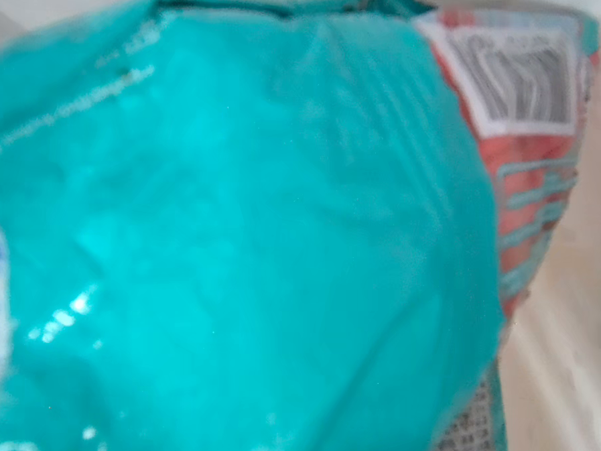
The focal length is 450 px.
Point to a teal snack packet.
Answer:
(224, 256)

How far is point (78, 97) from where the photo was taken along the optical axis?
2.16 inches

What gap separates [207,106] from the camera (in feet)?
0.194

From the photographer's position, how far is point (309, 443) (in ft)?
0.205

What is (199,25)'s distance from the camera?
62 mm

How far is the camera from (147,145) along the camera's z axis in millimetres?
56

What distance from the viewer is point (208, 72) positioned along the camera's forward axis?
60 mm
